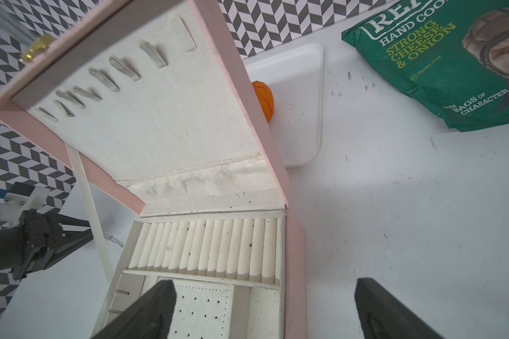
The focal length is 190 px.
1. How far in front of the tool tip does the white tray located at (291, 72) sit along the gripper's pointing direction, ignoring sideways offset?
A. 22 in
B. 14 in
C. 34 in
B. 14 in
2. Can you tell me how I should move the hand, sideways, vertically and forward or back, to get to the small orange pumpkin?
A. right 1 in / up 3 in / forward 11 in
B. right 1 in / down 3 in / forward 11 in
A. right 1 in / up 3 in / forward 11 in
3. In the approach direction, what's the distance between the fingertips and the green crisp bag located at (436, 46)?
A. 19 in
B. 9 in
B. 9 in
4. Where's the green crisp bag relative to the claw, left or right?
A. right
B. left
A. right
5. Should the hand be moved left or right to match up with the white tray?
A. left
B. right
B. right
6. Using the camera on my hand, how far up or down is the white tray from where I point?
A. down 4 in
B. up 4 in
B. up 4 in
